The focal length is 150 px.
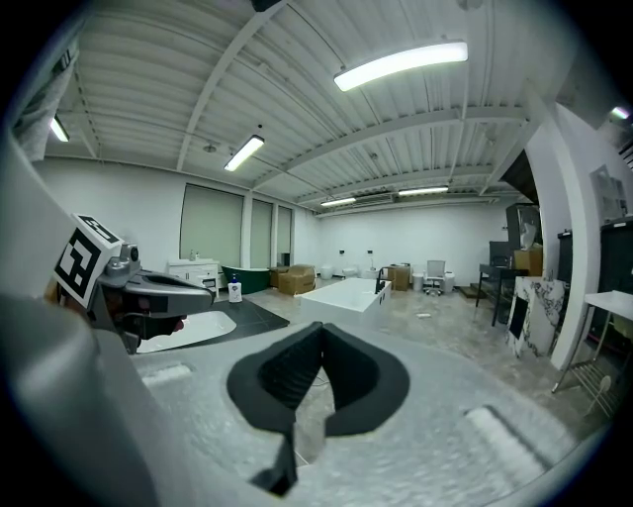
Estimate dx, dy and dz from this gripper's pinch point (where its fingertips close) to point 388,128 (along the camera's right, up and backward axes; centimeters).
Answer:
(92.8, 172.1, -152.5)

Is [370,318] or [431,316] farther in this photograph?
[431,316]

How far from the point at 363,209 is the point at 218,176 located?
4314 mm

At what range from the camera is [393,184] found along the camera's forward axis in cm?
324.1

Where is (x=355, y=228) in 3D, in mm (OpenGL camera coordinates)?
(1255, 767, -5379)

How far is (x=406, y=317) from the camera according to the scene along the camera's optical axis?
7.046 ft

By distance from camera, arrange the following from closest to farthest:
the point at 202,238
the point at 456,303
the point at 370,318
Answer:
the point at 370,318 < the point at 456,303 < the point at 202,238

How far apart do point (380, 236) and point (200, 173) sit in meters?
5.335

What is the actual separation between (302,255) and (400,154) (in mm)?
4330

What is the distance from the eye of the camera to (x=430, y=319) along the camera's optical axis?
6.426ft

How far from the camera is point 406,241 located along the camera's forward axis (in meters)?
4.328

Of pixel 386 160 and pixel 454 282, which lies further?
pixel 454 282

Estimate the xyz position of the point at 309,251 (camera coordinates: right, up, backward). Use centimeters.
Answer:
(-47.6, -7.3, -579.4)

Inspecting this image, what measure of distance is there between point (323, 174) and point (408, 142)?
6.533 ft

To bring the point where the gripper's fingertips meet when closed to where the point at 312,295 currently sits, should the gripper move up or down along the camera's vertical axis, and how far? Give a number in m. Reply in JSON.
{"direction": "down", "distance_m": 0.499}

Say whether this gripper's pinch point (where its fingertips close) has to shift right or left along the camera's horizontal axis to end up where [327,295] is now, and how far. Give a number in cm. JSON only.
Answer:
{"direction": "right", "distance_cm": 9.5}

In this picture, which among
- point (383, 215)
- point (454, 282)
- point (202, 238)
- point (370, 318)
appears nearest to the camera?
point (370, 318)

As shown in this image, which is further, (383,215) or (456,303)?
(383,215)

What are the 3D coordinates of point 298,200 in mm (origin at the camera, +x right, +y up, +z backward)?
(-791, 1665, -4952)

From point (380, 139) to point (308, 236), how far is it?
4.222 m

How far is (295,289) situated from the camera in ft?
10.967

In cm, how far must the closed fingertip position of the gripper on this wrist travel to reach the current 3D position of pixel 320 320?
148.7

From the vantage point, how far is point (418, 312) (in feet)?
7.507

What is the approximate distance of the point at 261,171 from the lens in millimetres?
3165

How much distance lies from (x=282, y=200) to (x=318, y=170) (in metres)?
2.041

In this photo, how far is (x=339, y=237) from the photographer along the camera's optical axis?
18.891 ft

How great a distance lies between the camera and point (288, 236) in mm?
5238
